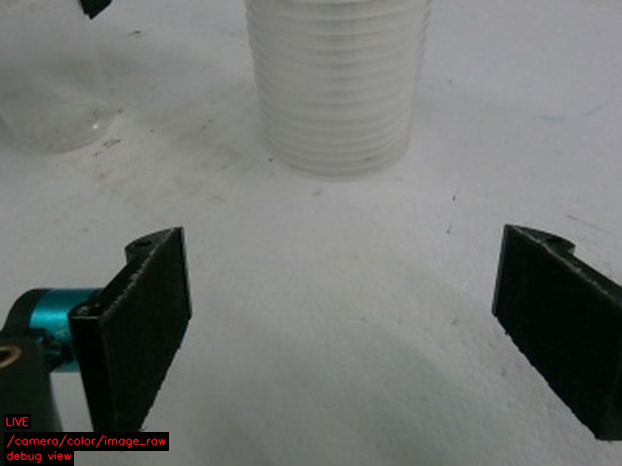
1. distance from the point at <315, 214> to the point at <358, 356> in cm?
approximately 6.2 centimetres
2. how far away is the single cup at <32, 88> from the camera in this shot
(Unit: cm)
approximately 18.1 centimetres
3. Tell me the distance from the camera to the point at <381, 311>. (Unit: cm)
approximately 13.8 centimetres
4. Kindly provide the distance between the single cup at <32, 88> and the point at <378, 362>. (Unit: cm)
approximately 18.4 centimetres
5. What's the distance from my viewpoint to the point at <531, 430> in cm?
approximately 11.3 centimetres
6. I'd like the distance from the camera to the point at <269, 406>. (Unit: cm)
approximately 11.7 centimetres
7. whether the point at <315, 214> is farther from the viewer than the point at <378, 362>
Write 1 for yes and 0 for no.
1
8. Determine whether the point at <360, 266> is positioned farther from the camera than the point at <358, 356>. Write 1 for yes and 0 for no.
1
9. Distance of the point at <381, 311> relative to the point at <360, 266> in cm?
approximately 1.9 centimetres
